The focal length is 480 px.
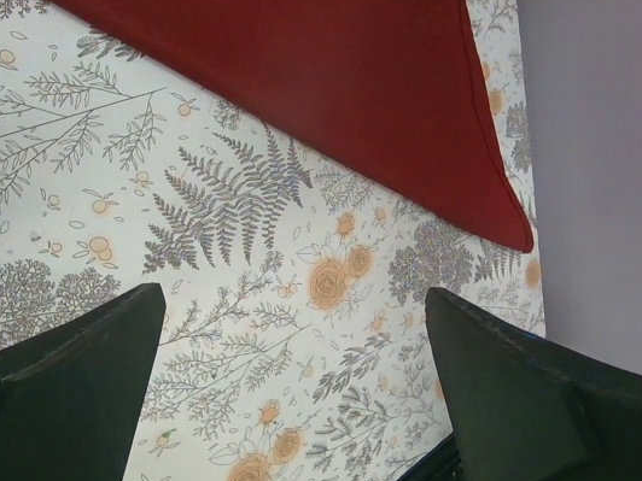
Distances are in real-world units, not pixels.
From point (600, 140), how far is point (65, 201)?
1.984 ft

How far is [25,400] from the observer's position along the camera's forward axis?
74 mm

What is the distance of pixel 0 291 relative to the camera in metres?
0.26

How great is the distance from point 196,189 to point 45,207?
0.10m

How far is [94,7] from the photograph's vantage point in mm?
279

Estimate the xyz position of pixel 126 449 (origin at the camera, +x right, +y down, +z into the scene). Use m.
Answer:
(-0.050, 0.053, 0.118)

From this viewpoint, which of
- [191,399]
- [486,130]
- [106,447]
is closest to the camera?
[106,447]

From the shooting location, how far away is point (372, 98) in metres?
0.43

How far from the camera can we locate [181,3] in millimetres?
314

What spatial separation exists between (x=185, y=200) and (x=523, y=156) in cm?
46.3

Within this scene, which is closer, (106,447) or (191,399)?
(106,447)

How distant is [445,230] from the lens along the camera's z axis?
521mm

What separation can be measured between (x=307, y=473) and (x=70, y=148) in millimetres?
327

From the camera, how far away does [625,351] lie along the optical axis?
0.66m

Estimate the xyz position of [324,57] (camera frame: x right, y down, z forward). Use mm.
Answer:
(2, -153, 395)

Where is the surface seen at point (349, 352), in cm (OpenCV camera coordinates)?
(2.6, 10.4, 43.9)

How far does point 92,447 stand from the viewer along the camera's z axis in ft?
0.32

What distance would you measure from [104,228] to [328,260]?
0.628ft

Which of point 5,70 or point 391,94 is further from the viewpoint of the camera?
point 391,94

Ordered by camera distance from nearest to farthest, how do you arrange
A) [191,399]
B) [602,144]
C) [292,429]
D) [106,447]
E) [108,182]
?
[106,447], [108,182], [191,399], [292,429], [602,144]

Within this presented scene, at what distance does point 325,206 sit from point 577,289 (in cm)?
45.8

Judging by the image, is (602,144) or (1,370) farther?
(602,144)

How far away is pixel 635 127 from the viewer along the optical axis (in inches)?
22.48
